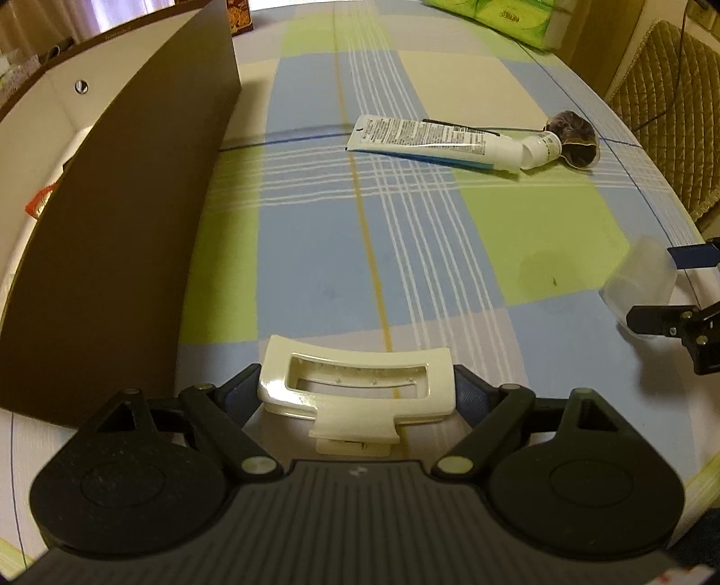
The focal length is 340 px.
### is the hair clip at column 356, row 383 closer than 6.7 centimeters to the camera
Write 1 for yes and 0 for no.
0

